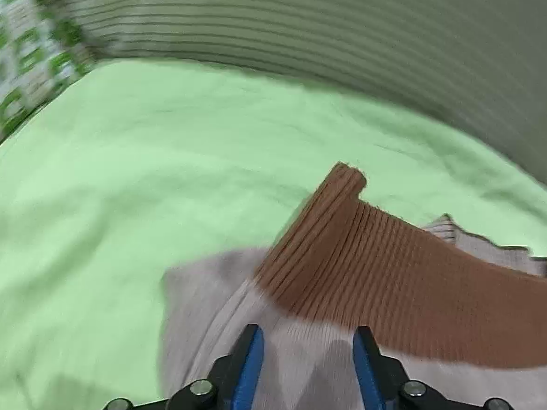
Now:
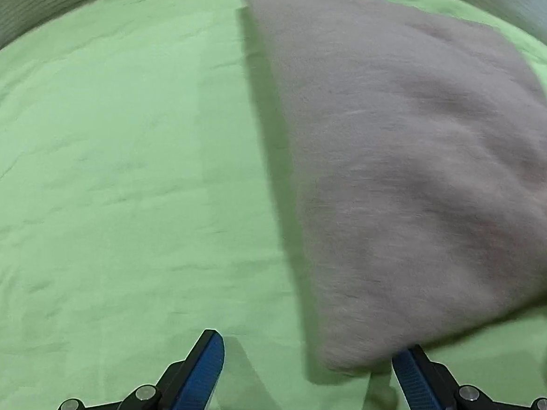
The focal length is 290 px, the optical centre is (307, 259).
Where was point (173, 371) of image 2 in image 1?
on the gripper
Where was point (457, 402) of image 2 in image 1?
on the gripper
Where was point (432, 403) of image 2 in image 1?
on the gripper
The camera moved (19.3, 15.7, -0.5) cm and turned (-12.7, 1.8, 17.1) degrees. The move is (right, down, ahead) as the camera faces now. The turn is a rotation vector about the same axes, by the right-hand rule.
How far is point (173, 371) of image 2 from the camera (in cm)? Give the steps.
Same point in image 1: it moves with the camera, so can't triangulate
Depth ≈ 8.2 cm
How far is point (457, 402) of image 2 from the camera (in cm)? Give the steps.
Same point in image 1: it moves with the camera, so can't triangulate
Depth ≈ 6.7 cm
